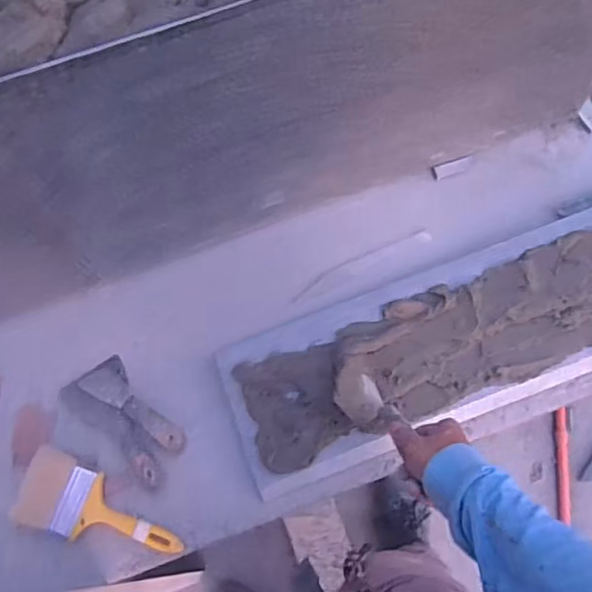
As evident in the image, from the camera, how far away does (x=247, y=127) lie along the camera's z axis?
65.9 centimetres

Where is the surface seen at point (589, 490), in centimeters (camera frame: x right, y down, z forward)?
(67.9, 45.0, 133.0)

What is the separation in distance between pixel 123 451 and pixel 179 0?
573 mm

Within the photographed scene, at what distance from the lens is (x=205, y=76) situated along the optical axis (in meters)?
0.550

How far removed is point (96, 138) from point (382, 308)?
17.60 inches

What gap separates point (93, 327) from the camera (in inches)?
33.32

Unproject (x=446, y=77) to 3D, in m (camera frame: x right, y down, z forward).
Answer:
(0.183, -0.267, 0.705)

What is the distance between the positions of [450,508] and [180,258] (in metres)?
0.512

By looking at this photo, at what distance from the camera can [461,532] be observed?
1.691 feet

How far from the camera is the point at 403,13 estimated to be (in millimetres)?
566

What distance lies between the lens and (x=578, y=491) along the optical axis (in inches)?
52.21

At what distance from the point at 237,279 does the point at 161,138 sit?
30.6cm

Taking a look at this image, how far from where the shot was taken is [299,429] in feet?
2.537

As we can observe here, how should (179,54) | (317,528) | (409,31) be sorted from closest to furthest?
(179,54), (409,31), (317,528)

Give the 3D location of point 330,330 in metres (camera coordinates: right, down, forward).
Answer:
(0.048, 0.050, 0.818)

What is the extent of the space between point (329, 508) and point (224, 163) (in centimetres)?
74.7

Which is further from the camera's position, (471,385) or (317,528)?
(317,528)

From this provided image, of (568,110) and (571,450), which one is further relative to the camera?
(571,450)

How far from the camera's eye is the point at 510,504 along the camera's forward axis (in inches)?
19.31

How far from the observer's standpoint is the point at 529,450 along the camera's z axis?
4.555 ft

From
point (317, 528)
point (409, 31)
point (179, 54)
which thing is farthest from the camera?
point (317, 528)

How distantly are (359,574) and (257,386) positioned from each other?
0.278 metres

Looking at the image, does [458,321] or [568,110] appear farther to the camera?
[568,110]
